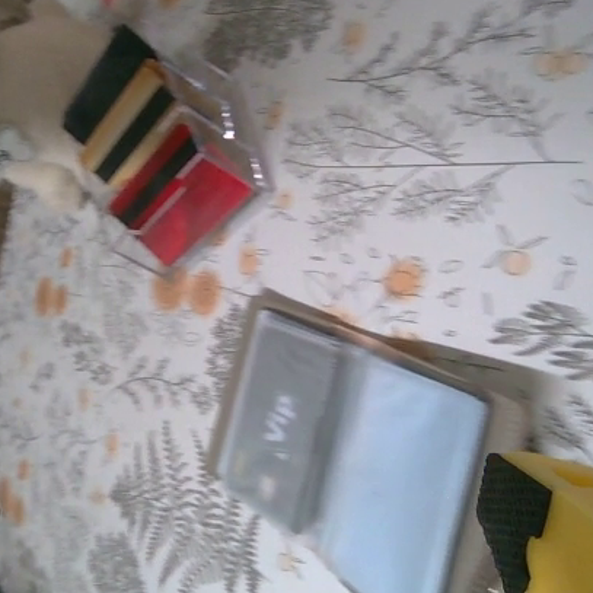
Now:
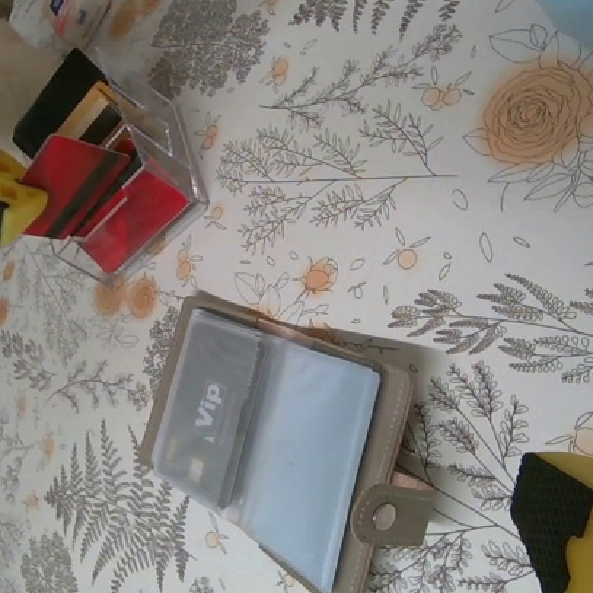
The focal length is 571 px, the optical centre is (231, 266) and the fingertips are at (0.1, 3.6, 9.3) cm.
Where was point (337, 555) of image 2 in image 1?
out of view
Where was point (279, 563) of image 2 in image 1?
out of view
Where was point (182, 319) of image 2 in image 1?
[248, 320]
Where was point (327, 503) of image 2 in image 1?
[420, 546]
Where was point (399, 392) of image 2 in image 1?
[509, 426]
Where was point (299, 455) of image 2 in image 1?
[386, 485]
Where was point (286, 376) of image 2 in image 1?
[369, 395]
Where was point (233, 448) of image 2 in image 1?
[308, 468]
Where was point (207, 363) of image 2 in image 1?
[277, 372]
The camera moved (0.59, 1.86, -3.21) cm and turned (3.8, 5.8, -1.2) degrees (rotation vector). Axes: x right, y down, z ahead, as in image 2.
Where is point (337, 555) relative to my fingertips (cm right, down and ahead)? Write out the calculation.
In image 1: out of view, so can't triangulate
Depth ≈ 23.5 cm
Right of the camera = (x - centre x) * depth / focal length = (337 - 231) * 23.5 / 571 = 4.4 cm
Down from the camera = (y - centre y) * depth / focal length = (555 - 266) * 23.5 / 571 = 11.9 cm
Offset = (right, down, depth) - fingertips = (4.4, 11.9, 23.5) - (0.1, 3.6, 9.3) = (4.3, 8.3, 14.2) cm
Between the fingers? no
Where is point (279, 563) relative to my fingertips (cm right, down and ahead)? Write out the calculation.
In image 1: out of view, so can't triangulate
Depth ≈ 25.9 cm
Right of the camera = (x - centre x) * depth / focal length = (279 - 231) * 25.9 / 571 = 2.2 cm
Down from the camera = (y - centre y) * depth / focal length = (563 - 266) * 25.9 / 571 = 13.5 cm
Offset = (right, down, depth) - fingertips = (2.2, 13.5, 25.9) - (0.1, 3.6, 9.3) = (2.1, 9.9, 16.6) cm
Between the fingers? no
